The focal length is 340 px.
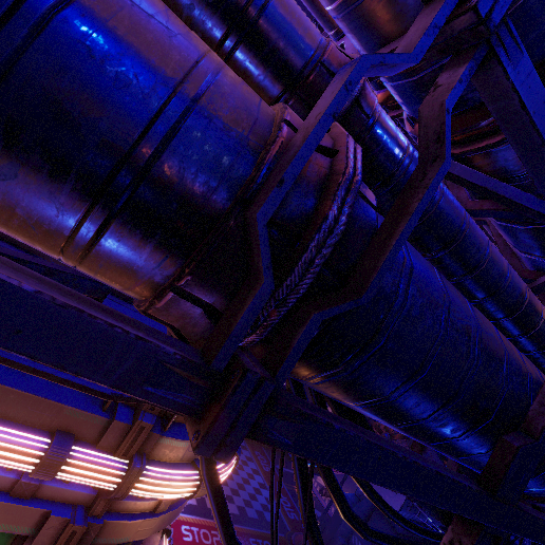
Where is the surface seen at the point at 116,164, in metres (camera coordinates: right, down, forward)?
(-0.58, -0.41, 1.32)

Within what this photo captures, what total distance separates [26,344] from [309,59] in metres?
2.28

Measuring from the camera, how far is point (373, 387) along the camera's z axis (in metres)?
2.20

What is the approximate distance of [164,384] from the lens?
4.14 feet

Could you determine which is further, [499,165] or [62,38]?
[499,165]

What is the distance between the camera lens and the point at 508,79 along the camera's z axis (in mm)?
1666

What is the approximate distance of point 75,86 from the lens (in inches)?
48.5

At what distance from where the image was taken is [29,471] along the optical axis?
754 centimetres

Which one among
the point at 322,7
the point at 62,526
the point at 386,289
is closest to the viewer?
the point at 386,289

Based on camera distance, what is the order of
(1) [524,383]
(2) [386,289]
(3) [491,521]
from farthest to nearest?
(1) [524,383]
(3) [491,521]
(2) [386,289]

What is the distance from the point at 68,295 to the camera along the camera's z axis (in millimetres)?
1184

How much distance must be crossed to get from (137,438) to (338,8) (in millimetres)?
9234

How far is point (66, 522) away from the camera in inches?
329

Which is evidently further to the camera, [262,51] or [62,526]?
[62,526]

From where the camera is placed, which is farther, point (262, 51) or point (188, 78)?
point (262, 51)

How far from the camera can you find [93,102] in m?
1.26

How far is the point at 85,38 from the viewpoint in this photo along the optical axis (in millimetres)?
1218

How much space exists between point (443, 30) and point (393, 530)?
2855cm

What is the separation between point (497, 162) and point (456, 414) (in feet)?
7.45

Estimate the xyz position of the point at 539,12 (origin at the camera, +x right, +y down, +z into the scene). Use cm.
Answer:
(179, -174, 210)

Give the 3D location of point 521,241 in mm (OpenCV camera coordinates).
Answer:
(3010, -377, 3847)

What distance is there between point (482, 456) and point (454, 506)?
3.66ft

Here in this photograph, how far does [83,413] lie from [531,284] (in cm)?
922
